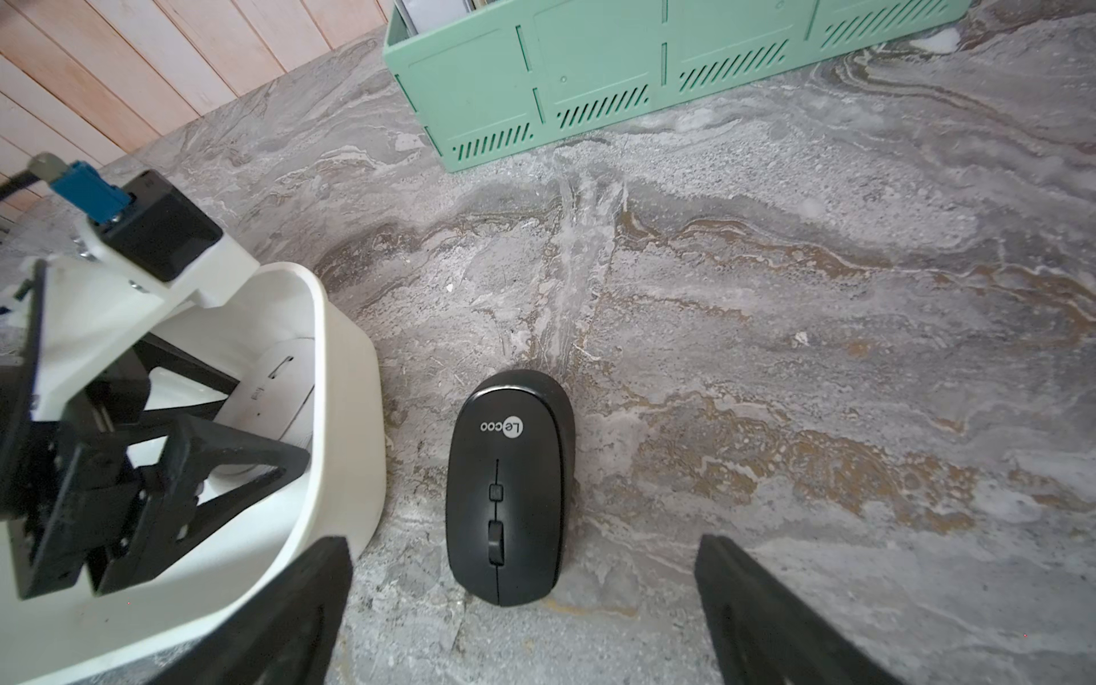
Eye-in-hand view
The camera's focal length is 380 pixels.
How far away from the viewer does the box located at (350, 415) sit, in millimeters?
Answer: about 187 millimeters
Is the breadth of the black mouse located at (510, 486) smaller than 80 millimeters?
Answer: yes
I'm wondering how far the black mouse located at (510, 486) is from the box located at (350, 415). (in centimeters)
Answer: about 8.4 centimeters
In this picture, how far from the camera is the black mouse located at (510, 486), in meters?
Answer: about 0.169 meters
